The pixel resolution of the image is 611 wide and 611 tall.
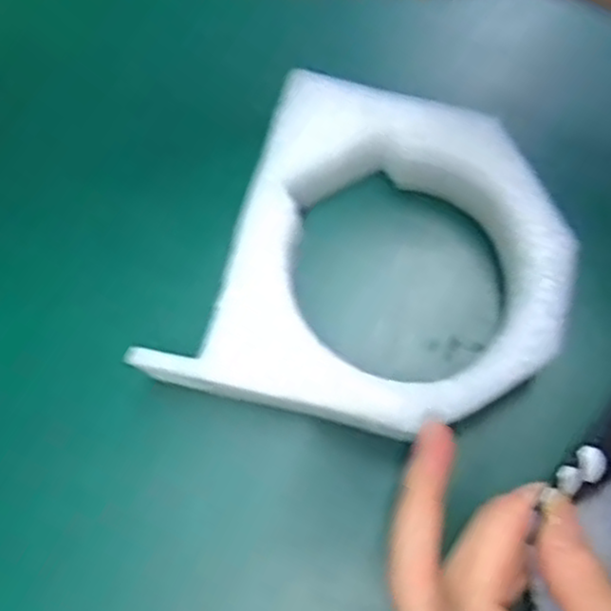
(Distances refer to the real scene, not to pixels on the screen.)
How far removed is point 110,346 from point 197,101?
12.3 cm

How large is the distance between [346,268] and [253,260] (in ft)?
0.182

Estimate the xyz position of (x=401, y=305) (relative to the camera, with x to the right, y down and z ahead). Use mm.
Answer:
(39, 0, 305)

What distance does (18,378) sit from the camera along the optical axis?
35.9 centimetres

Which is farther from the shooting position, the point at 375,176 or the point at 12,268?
the point at 12,268

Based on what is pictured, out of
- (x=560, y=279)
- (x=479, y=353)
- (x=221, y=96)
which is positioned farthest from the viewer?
(x=221, y=96)

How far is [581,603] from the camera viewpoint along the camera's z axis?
197mm

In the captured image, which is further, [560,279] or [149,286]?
[149,286]

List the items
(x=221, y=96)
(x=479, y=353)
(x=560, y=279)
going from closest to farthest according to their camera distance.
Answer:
(x=560, y=279), (x=479, y=353), (x=221, y=96)

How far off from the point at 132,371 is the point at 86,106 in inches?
4.93

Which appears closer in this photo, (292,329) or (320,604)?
(292,329)

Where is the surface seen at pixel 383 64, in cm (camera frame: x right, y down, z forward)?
(3.3, -10.2, 31.5)

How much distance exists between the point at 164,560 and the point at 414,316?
161 millimetres

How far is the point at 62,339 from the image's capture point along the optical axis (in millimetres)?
365

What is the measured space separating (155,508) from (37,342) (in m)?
0.094

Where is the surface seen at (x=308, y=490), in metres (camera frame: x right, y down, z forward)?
(0.002, 0.088, 0.369)

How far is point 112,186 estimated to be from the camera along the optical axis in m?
0.359

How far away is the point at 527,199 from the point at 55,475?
0.795ft

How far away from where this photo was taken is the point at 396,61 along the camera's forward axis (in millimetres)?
312

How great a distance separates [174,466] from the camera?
0.368 meters

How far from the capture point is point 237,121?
0.347 meters

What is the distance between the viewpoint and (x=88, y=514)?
0.356 meters

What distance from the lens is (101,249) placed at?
0.365 m
